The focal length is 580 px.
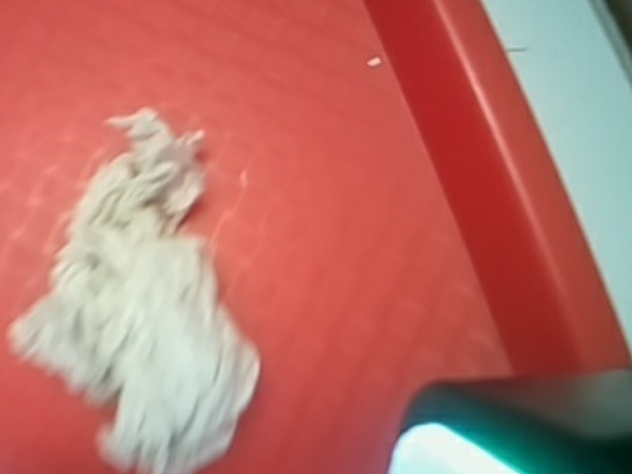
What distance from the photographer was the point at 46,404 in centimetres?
11.5

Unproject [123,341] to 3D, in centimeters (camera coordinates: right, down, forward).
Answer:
(-3.5, 1.9, 10.3)

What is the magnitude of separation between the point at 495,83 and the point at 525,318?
0.049 metres

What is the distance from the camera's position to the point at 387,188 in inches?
5.35

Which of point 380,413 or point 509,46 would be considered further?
point 509,46

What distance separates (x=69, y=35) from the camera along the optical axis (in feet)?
0.422

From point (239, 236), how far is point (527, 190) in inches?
2.35

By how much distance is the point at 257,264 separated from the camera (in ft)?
0.420

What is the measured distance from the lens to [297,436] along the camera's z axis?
12.4 cm

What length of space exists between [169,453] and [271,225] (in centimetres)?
5.3

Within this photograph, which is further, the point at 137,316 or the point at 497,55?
the point at 497,55

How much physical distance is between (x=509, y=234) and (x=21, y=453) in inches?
4.48

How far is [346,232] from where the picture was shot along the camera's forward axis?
13.3 centimetres

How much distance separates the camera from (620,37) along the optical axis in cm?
15.9

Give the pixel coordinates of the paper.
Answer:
[144,304]

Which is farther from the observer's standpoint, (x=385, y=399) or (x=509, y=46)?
(x=509, y=46)

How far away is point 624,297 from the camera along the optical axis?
0.148 m

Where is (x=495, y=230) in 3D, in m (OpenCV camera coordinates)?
(0.038, -0.001, 0.132)
